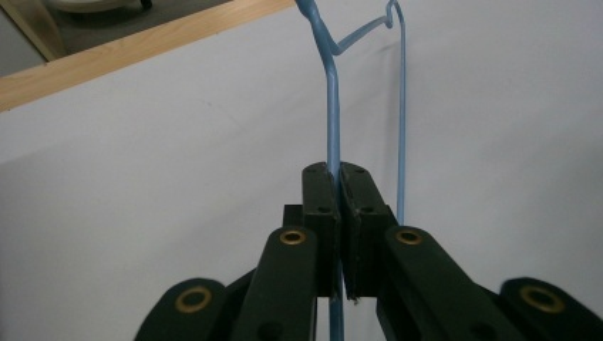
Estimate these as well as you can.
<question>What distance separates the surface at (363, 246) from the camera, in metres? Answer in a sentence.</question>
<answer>The surface at (363, 246) appears at a camera distance of 0.072 metres.</answer>
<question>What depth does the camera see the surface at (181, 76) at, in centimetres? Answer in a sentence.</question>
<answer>In camera coordinates, the surface at (181, 76) has a depth of 28.8 centimetres.</answer>
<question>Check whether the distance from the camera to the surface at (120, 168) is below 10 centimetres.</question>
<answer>No.</answer>
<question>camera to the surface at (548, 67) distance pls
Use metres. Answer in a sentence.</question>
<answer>The distance between the lens and the surface at (548, 67) is 0.274 metres.</answer>
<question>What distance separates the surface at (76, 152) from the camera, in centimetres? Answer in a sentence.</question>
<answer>The surface at (76, 152) appears at a camera distance of 24.0 centimetres.</answer>
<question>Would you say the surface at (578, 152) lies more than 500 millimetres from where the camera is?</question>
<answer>No.</answer>
